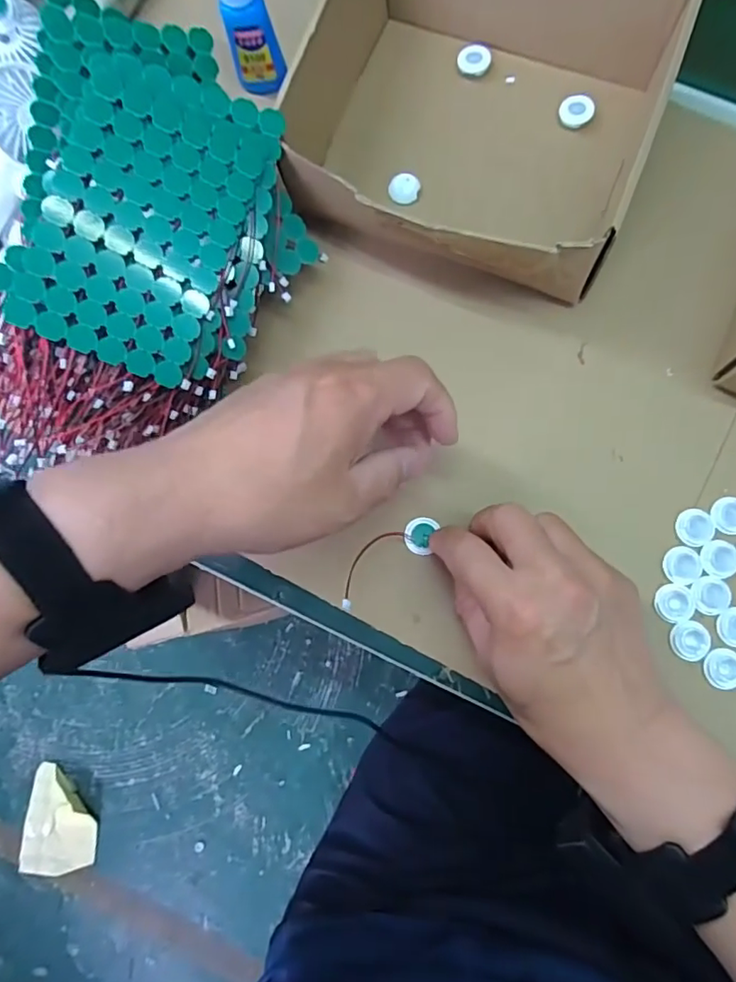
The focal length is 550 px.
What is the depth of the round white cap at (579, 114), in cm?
37.5
